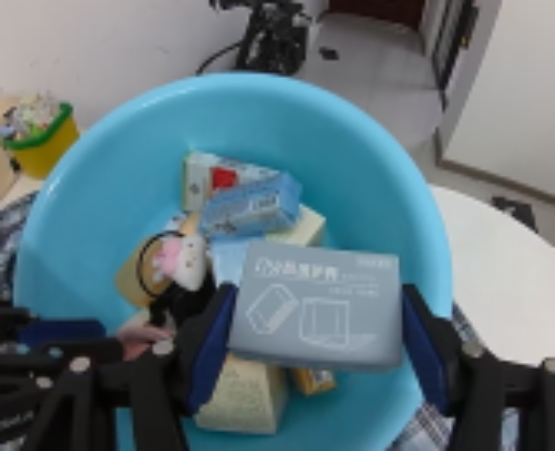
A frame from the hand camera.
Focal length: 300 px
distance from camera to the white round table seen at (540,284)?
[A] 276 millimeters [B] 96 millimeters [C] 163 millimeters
A
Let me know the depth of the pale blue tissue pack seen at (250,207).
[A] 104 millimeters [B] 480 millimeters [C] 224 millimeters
C
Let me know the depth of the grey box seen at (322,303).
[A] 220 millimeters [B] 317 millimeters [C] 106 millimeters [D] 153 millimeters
C
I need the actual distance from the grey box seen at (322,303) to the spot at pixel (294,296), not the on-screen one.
11 millimeters.
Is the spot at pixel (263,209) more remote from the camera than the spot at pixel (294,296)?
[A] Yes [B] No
A
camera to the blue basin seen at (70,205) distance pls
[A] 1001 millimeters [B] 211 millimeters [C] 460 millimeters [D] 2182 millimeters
B
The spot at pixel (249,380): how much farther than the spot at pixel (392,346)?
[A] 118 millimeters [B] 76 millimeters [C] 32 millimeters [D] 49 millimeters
B
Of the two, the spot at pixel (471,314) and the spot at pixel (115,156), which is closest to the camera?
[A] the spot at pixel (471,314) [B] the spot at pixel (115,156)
B
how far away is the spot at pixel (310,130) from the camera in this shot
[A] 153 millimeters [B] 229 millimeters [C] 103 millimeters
B
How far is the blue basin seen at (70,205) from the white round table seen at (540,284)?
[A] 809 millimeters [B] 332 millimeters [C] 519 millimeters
C
